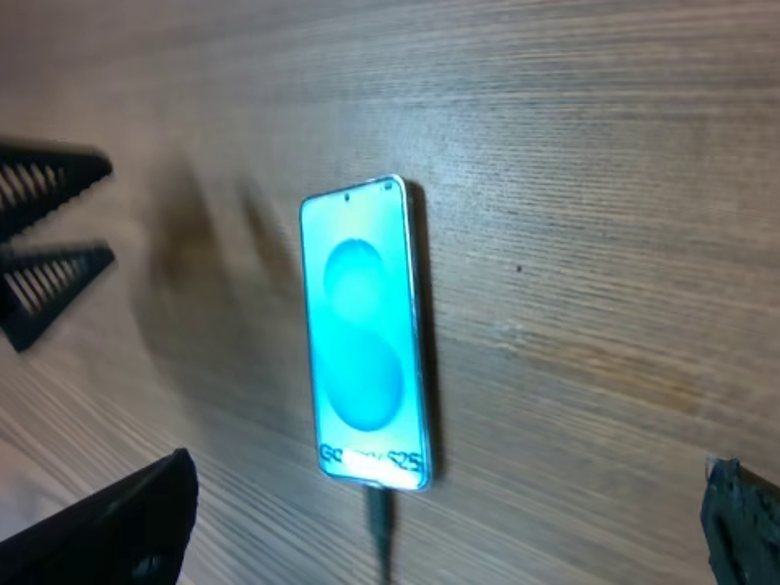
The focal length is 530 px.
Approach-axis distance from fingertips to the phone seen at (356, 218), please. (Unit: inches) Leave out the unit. 6.8
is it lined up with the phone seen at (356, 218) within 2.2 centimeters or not no
